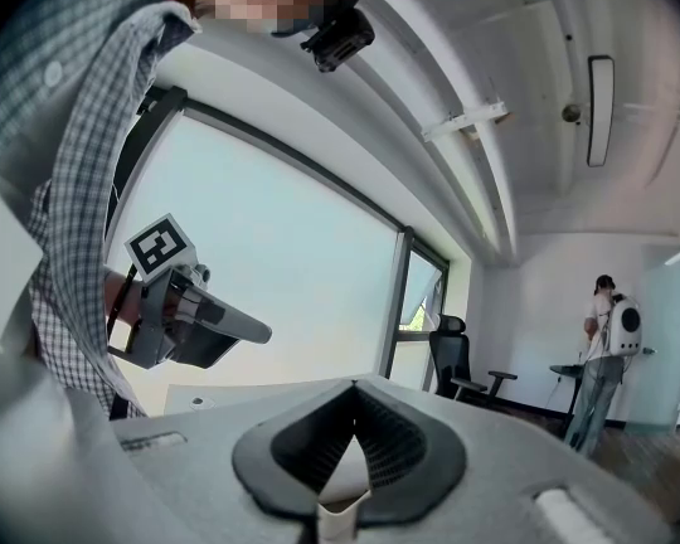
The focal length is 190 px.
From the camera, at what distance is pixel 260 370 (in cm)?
86.5

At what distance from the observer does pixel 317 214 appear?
108.8 centimetres

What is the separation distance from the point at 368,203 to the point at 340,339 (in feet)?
2.977

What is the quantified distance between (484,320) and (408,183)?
242.7cm

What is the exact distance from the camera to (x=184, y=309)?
0.568ft

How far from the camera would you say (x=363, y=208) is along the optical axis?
1.258 m

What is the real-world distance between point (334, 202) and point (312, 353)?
92.4 cm

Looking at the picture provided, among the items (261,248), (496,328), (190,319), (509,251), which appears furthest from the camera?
(496,328)

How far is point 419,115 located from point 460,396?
1.581 meters

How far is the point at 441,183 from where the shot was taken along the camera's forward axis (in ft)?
3.850

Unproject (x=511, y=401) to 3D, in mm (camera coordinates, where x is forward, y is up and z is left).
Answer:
(1638, -1721, -2285)

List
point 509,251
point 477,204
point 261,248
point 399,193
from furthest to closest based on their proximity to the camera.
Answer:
point 509,251 > point 477,204 > point 399,193 > point 261,248

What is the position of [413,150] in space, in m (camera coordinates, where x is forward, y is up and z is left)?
(0.985, 0.732, -0.425)

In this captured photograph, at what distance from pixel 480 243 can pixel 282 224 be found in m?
2.049

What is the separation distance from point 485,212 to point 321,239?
4.306 ft

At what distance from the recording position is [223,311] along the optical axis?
186 millimetres

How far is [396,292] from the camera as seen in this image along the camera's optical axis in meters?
1.407

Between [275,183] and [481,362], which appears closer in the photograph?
[275,183]

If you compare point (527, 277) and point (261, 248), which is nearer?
point (261, 248)

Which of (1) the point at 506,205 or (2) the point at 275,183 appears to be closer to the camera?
(2) the point at 275,183

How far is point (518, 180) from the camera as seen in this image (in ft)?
6.431

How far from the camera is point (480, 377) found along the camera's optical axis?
2.068 m

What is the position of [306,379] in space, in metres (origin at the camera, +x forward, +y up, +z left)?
(1.021, -0.631, 0.205)
